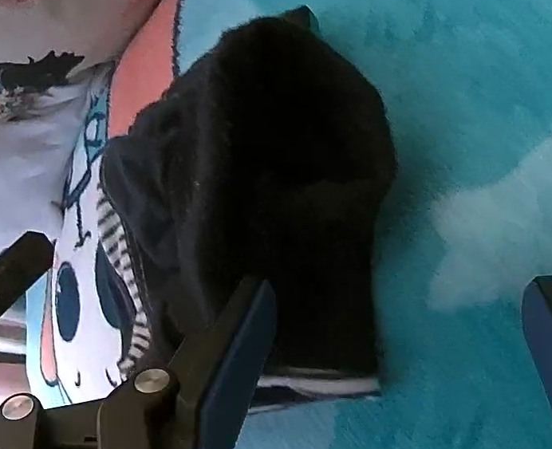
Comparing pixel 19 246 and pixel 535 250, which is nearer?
pixel 535 250

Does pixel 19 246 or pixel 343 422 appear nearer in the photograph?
pixel 343 422

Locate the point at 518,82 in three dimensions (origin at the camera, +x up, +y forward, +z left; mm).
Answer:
(39, 121, -67)

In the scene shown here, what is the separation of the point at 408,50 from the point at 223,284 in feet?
0.323

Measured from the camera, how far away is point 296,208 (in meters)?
0.140

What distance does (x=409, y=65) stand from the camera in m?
0.155

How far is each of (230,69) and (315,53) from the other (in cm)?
2.6

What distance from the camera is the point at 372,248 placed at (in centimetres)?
15.9

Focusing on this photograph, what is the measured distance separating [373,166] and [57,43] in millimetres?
317

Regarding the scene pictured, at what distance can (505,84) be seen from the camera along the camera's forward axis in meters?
0.125

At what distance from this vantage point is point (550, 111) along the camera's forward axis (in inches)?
4.45

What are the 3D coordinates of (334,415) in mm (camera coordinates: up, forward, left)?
(-69, 169, -18)

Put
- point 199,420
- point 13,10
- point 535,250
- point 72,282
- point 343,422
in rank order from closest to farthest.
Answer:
point 199,420
point 535,250
point 343,422
point 13,10
point 72,282

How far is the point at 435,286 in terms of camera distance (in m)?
0.138

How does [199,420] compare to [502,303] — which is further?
[502,303]

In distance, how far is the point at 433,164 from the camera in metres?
0.143

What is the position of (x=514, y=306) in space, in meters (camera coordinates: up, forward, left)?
(-0.023, 0.117, -0.061)

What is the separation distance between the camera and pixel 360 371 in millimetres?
147

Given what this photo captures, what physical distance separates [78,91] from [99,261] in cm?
17.3

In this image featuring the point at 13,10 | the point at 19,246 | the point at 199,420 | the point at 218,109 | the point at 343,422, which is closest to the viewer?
the point at 199,420

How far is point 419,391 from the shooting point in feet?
0.458

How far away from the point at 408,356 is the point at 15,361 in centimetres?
190.7

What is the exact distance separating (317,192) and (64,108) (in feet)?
1.335
